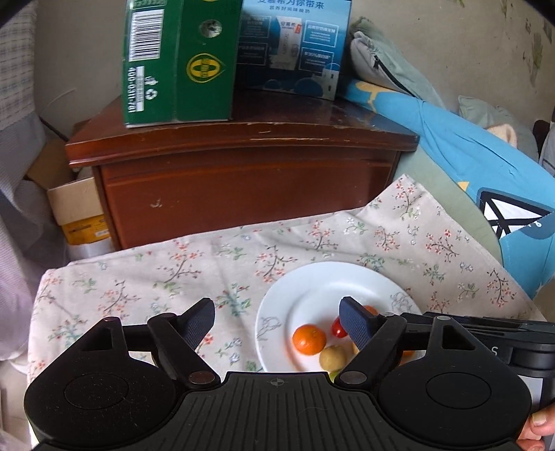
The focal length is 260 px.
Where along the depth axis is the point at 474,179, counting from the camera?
~282 millimeters

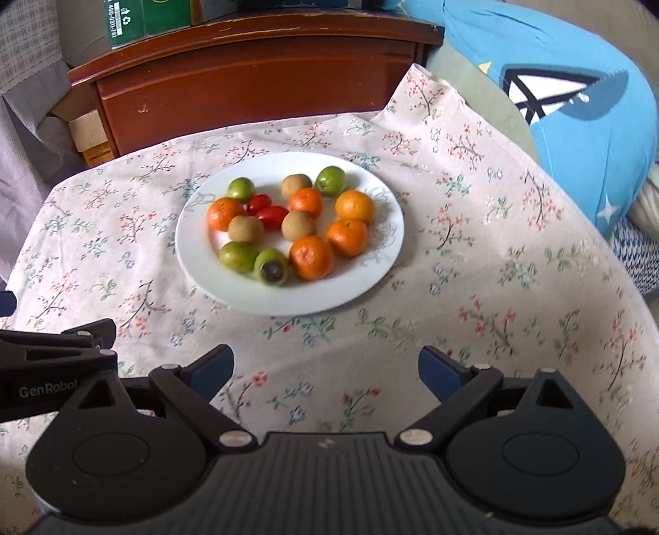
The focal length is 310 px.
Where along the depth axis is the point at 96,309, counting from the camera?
~218 millimeters

